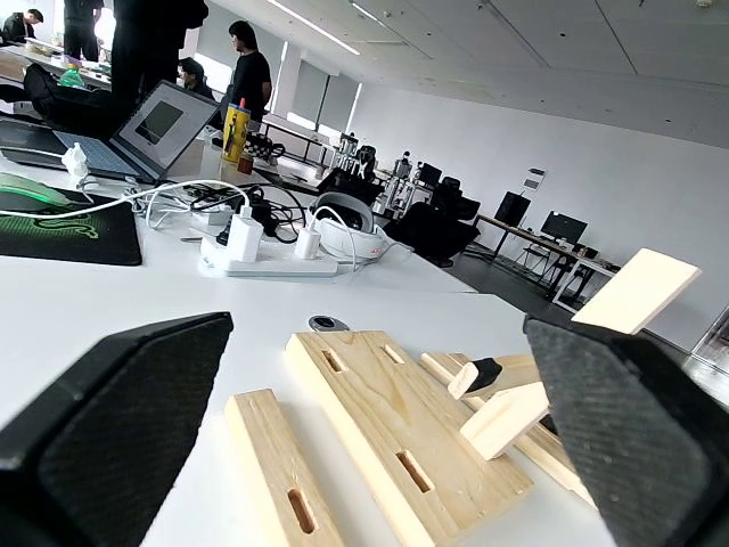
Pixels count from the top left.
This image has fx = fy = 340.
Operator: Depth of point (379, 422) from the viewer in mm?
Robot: 295
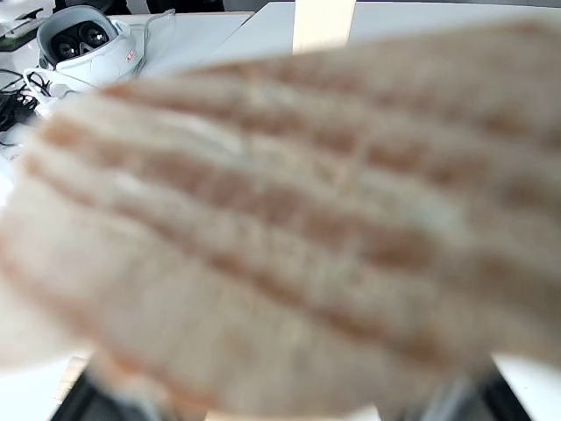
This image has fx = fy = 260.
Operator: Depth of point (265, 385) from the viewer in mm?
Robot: 67
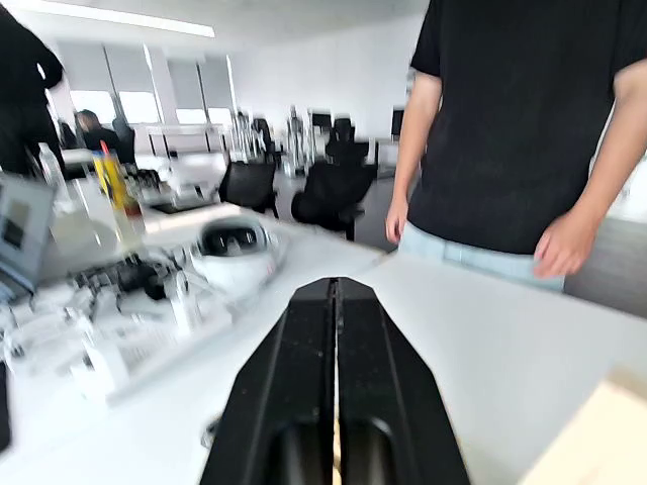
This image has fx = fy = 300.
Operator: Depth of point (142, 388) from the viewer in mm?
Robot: 422
